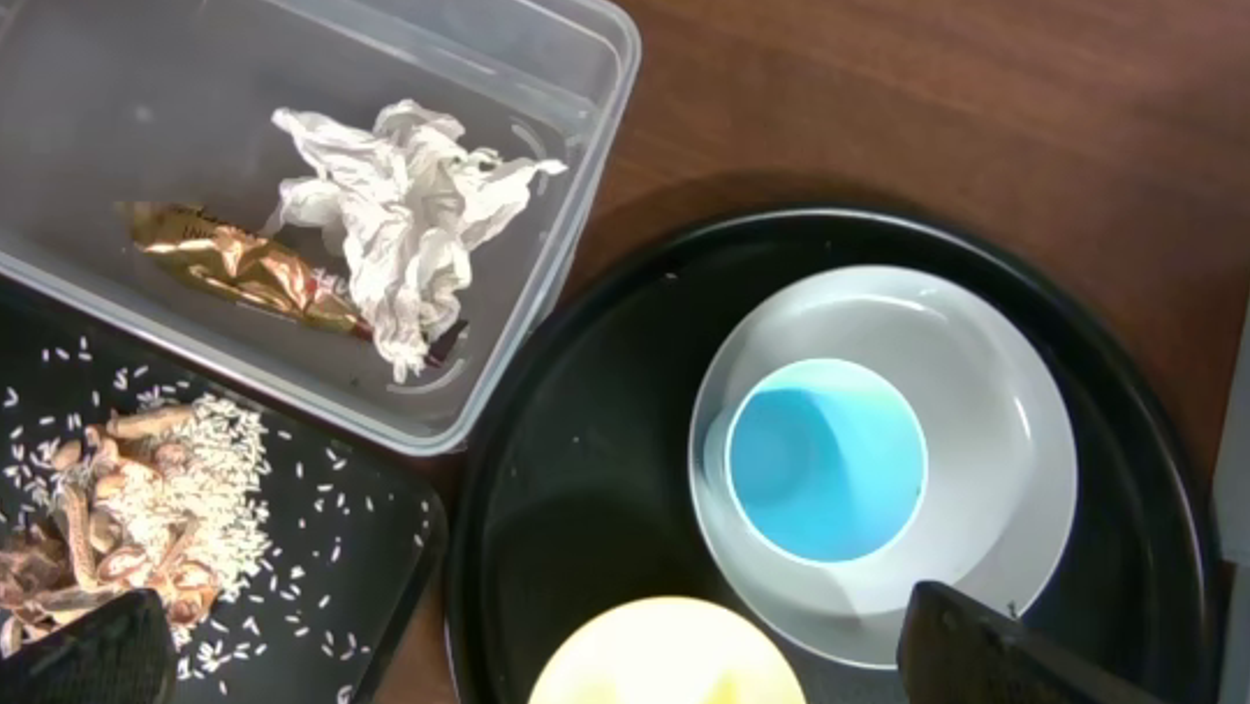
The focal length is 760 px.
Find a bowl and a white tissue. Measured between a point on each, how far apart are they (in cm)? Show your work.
Bowl: pixel (894, 320), depth ≈ 37.7 cm
White tissue: pixel (410, 198), depth ≈ 33.9 cm
Offset in the image plane ≈ 24.2 cm
Depth offset = 37.7 - 33.9 = 3.8 cm
Straight-line distance = √(offset in the image plane² + depth offset²) = √(24.2² + 3.8²) = 24.5 cm
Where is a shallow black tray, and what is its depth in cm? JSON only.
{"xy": [575, 529], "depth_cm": 36.1}
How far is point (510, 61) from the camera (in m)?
0.367
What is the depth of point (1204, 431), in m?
0.383
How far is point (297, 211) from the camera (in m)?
0.355
